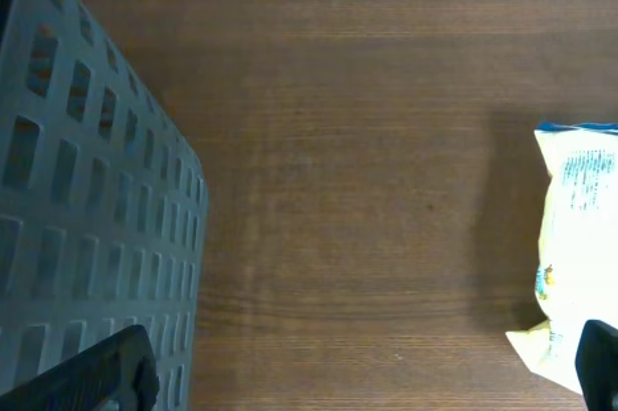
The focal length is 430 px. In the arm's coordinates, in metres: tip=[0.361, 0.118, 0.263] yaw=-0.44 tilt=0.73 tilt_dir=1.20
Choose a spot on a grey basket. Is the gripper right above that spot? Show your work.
Grey basket: pixel (77, 192)
Spot straight below the gripper: (384, 323)
Error right in the image ≈ -0.121 m
Error up in the image ≈ 0.053 m
Image right, in the arm's axes = (cos(yaw), sin(yaw)) = (cos(-0.44), sin(-0.44)) = (0.905, -0.426)
Image up, in the arm's axes = (-sin(yaw), cos(yaw)) = (0.426, 0.905)
Move = error right * image right + error up * image up = -0.121 * (0.905, -0.426) + 0.053 * (0.426, 0.905) = (-0.087, 0.100) m
Goal = tip + move = (0.361, 0.118) + (-0.087, 0.100) = (0.274, 0.218) m
Distance to move = sqrt((-0.087)^2 + 0.100^2) = 0.133 m
Lined up (within 0.02 m)? 0.133 >= 0.02, so no
